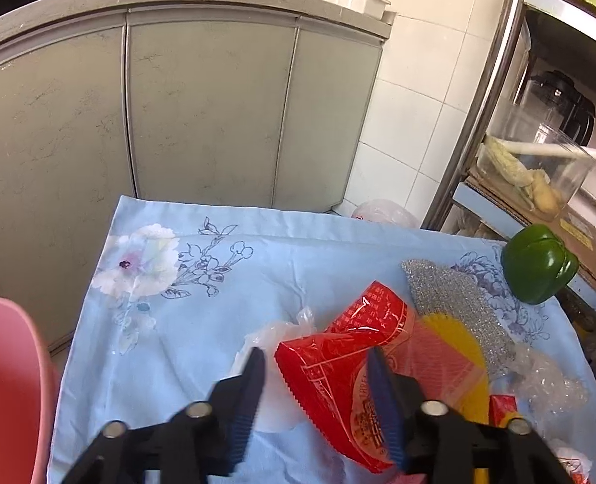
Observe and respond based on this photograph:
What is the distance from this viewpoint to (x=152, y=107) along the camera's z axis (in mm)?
486

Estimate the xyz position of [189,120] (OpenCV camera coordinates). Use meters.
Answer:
(-0.230, -0.262, 0.562)

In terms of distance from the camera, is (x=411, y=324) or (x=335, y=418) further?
(x=411, y=324)

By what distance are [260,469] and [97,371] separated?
12.5 cm

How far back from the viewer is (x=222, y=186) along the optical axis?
2.409ft

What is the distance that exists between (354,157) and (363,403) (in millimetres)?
1058

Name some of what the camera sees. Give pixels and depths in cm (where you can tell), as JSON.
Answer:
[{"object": "light blue flowered cloth", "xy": [184, 318], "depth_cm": 20.3}, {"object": "white plastic wad", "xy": [267, 343]}, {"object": "red plastic wrapper", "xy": [343, 362], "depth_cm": 12.8}]

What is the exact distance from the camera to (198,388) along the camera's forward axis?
0.538 feet

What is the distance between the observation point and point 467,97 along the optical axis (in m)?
0.69

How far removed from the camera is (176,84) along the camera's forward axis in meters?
0.49

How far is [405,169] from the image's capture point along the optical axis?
3.116 ft

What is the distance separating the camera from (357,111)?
0.93 m

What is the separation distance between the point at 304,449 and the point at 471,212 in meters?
0.46

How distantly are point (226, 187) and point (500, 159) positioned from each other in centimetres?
63.0

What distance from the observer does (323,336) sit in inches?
5.42

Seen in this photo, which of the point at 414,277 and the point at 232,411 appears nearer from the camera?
the point at 232,411

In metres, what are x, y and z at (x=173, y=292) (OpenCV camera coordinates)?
(-0.099, 0.038, 0.218)

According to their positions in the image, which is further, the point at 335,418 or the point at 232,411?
the point at 335,418
